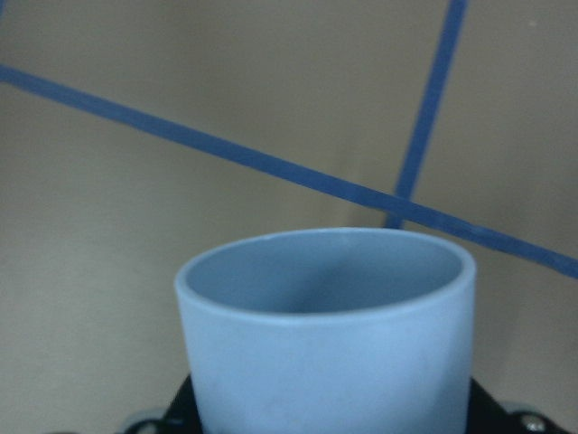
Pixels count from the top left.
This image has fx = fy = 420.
Is pixel (140, 222) farther from the camera than pixel (386, 350), or is it the other way around?
pixel (140, 222)
Depth to pixel (504, 80), please. Answer in mm.
227
Give the depth of pixel (77, 180) relative to the camera. Answer in mm.
225
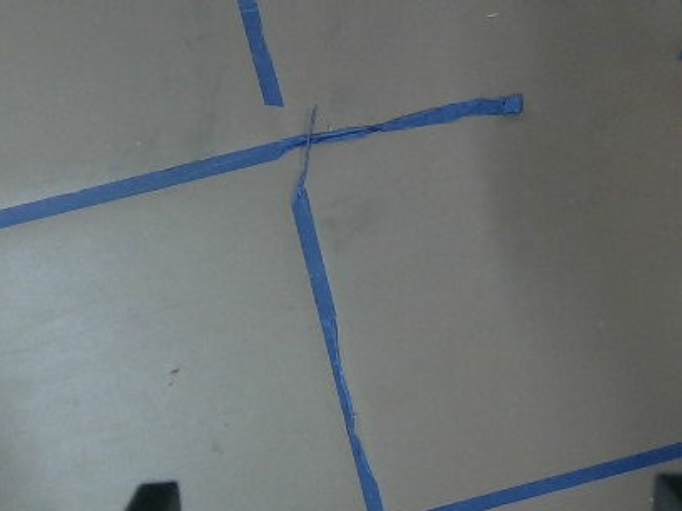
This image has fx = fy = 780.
Depth to pixel (42, 20), please. Answer in mm.
409
Give the depth of pixel (12, 147) relative to the camera. Answer in mm.
421
